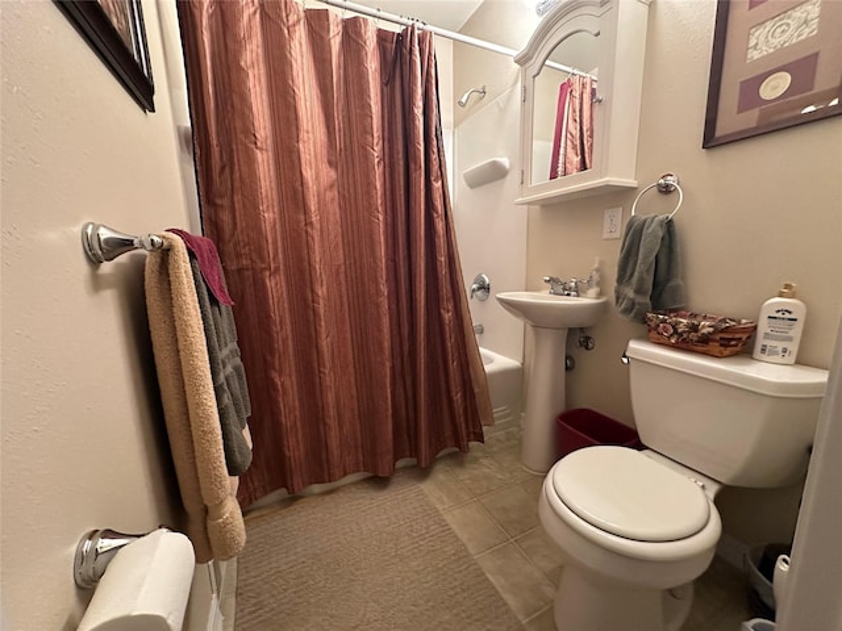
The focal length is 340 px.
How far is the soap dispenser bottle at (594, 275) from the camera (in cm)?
143.4
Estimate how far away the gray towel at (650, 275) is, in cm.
116.1
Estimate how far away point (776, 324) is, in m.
0.92
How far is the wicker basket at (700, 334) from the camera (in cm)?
99.1
